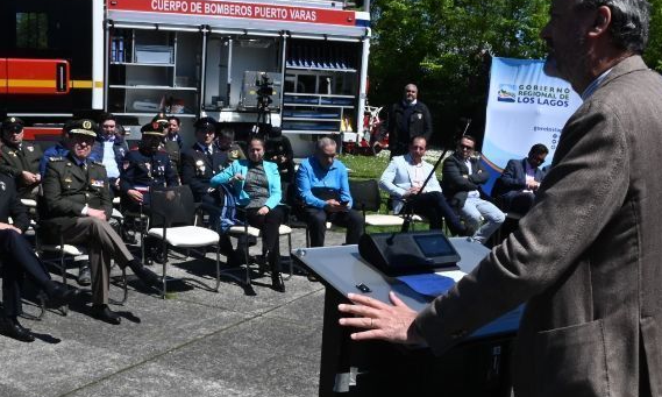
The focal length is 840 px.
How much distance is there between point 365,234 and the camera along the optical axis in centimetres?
241

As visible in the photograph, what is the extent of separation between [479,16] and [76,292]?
1785 cm

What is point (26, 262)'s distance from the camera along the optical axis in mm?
6080

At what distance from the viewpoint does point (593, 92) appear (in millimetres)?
1929

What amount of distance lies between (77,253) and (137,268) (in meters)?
0.52

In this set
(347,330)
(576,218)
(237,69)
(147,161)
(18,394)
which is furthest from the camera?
(237,69)

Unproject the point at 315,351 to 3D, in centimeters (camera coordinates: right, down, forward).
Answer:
(-11, 112, 614)

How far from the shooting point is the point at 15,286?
608cm

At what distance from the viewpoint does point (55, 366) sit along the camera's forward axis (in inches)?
214

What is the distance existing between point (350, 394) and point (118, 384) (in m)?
3.15

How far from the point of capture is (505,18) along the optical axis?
74.2 feet

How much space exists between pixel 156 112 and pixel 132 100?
1.52ft

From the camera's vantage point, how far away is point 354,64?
650 inches

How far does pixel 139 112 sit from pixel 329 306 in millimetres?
12675

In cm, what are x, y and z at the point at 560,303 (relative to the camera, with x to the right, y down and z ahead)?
(50, 23, 187)

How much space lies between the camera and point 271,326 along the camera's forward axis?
6.70 metres

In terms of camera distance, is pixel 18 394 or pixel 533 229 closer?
pixel 533 229

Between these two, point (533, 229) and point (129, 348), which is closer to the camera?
point (533, 229)

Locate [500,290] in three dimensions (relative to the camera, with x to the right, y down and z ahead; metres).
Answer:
(0.37, 0.20, 1.87)

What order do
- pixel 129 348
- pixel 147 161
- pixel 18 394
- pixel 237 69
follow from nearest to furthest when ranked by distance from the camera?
pixel 18 394 < pixel 129 348 < pixel 147 161 < pixel 237 69

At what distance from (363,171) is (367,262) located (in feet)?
47.5

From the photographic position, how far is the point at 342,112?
1652 cm

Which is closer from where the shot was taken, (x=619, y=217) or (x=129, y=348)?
(x=619, y=217)
